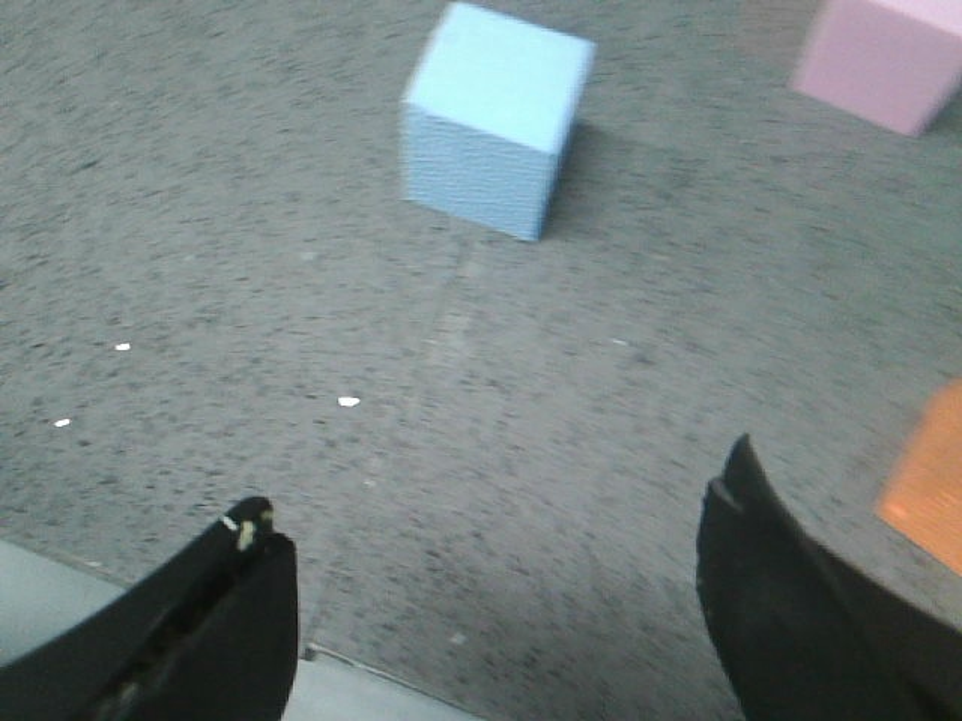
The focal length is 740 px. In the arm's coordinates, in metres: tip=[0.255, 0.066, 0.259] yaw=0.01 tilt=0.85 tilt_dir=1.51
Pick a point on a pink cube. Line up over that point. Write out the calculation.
Pink cube: at (880, 59)
Spot straight below the gripper: (462, 651)
Gap right in the picture: about 0.195 m
Gap up in the picture: about 0.249 m
Picture right, in the arm's axes = (cos(yaw), sin(yaw)) = (cos(0.01), sin(0.01)) = (1.000, 0.010)
Picture up, in the arm's axes = (-sin(yaw), cos(yaw)) = (-0.010, 1.000)
Move = gap right * picture right + gap up * picture up = 0.195 * (1.000, 0.010) + 0.249 * (-0.010, 1.000) = (0.193, 0.251) m
Target = tip + move = (0.255, 0.066) + (0.193, 0.251) = (0.448, 0.317) m
Distance to move = sqrt(0.193^2 + 0.251^2) = 0.317 m
Lined up to begin with (within 0.02 m)? 0.317 >= 0.02, so no
